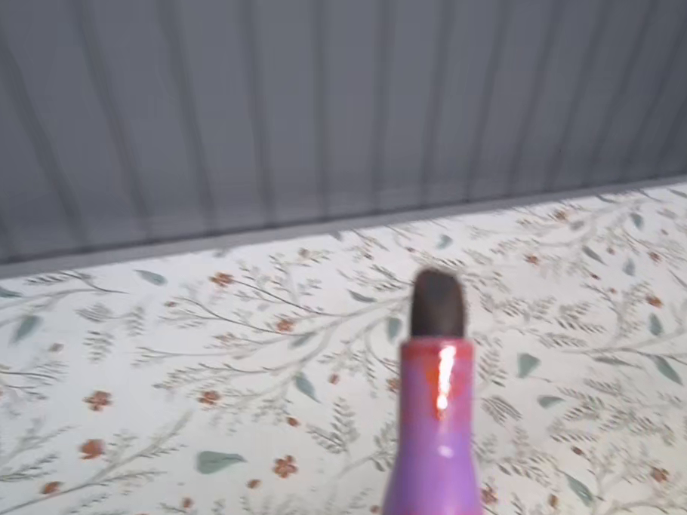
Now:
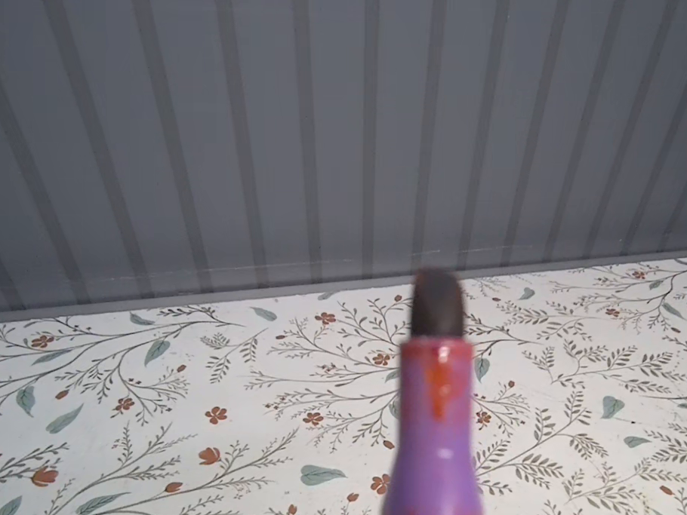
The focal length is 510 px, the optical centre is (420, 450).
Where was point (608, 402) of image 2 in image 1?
[524, 360]
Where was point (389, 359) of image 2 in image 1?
[293, 324]
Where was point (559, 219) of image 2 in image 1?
[477, 156]
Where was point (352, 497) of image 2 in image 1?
[253, 483]
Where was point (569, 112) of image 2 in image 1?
[479, 35]
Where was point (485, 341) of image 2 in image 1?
[398, 298]
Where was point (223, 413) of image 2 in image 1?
[107, 398]
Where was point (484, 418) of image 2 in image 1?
[395, 385]
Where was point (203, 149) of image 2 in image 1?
[52, 85]
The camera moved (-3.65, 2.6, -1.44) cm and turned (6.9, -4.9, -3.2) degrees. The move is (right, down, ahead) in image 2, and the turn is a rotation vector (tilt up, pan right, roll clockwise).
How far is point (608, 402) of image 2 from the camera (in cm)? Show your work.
Match in image 1: (524, 360)
Lens distortion: small
Corrected for the turn = (524, 360) rotated by (-6.9, 4.9, 3.2) degrees = (572, 428)
Shift in x = 572 - 608 = -36 px
Pixels from centre = 572 - 420 = 152 px
Depth = (focal length * move right - pixels from centre * move ahead) / shift = (510 * (-3.65) - 152 * (-1.44)) / (-36) = (-1861.5 - (-218.88)) / (-36) = -1642.62 / (-36) = 45.6 cm
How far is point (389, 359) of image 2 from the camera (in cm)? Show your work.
Match in image 1: (293, 324)
Lens distortion: small, but non-square pixels can throw off triangulation
Depth ≈ 45.8 cm
